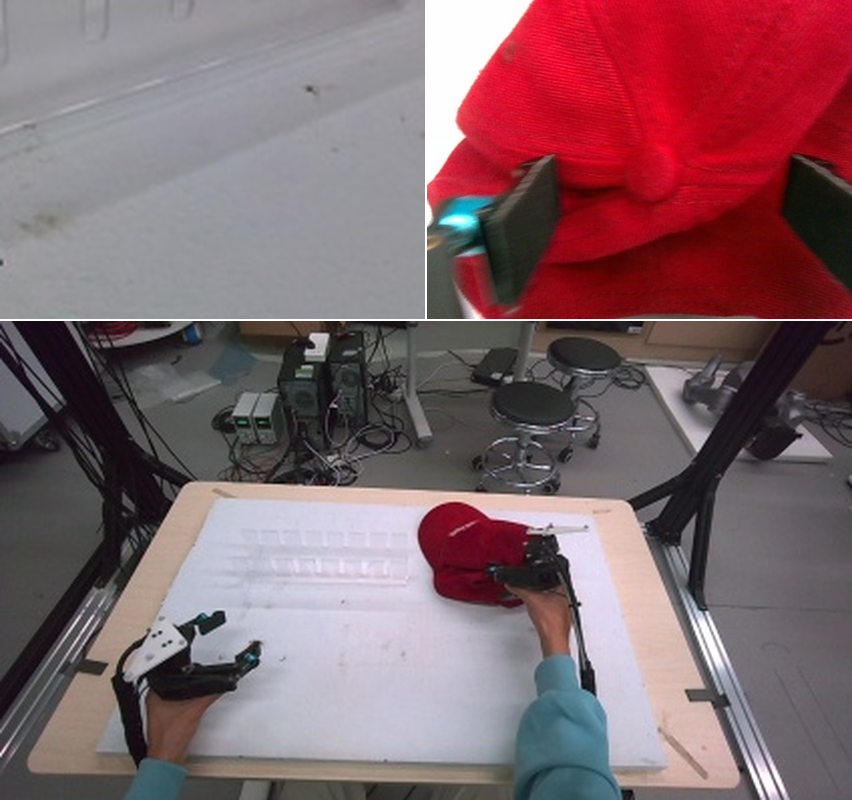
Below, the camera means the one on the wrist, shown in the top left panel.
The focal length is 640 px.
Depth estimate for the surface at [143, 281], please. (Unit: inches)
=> Close to 7.0 inches.
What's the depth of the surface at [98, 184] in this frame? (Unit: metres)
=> The depth is 0.212 metres.
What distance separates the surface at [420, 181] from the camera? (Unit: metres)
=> I'd say 0.221 metres.
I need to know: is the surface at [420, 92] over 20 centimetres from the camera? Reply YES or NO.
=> YES
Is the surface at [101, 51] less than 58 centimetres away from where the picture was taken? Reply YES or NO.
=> YES
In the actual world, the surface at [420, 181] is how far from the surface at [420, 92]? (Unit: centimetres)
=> Around 6.5 centimetres, point to point.
